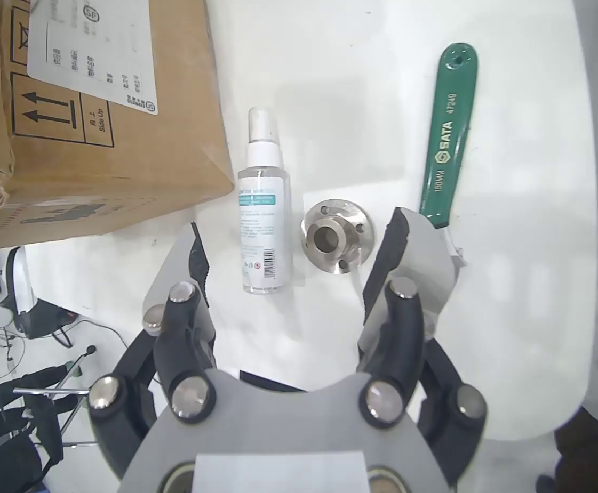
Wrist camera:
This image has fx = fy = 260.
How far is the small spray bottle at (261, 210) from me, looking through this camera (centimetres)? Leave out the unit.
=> 18.2
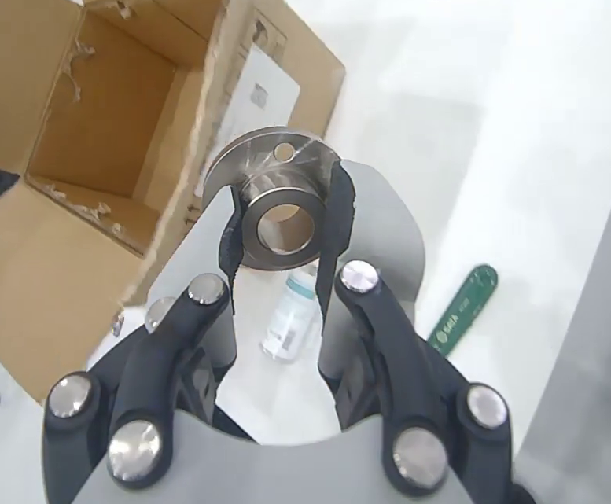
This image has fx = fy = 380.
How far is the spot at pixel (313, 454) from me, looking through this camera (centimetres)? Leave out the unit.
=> 6.4
